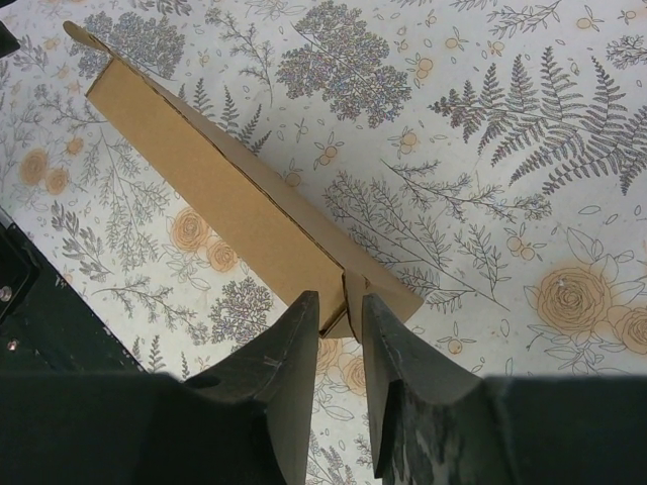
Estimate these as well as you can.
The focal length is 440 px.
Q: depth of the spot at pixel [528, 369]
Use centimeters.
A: 26.2 centimeters.
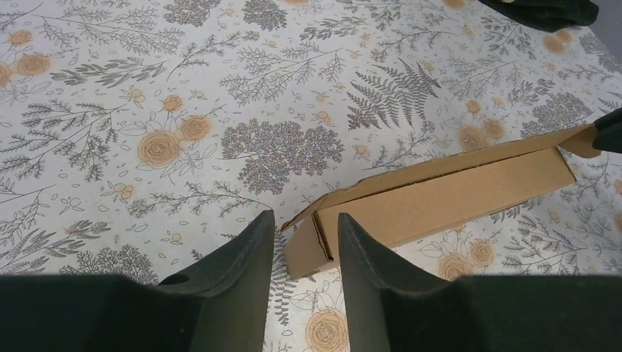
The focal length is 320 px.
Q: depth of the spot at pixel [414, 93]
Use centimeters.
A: 40.9 centimeters.
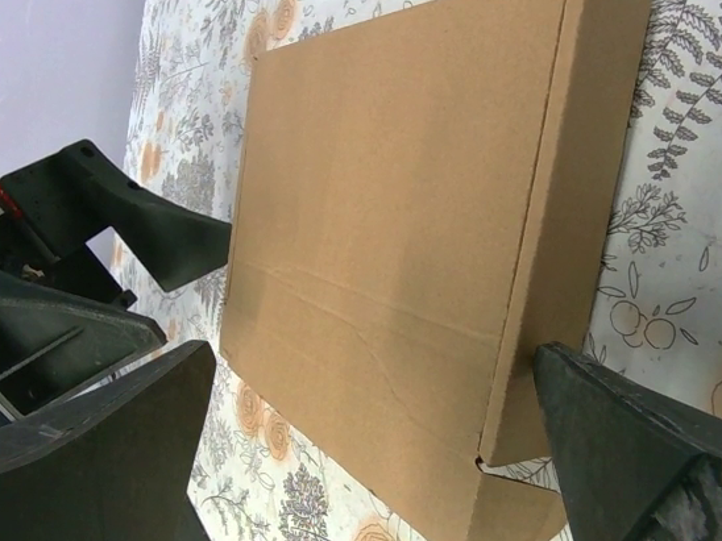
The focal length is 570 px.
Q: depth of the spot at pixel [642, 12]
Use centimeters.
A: 15.1 centimeters.
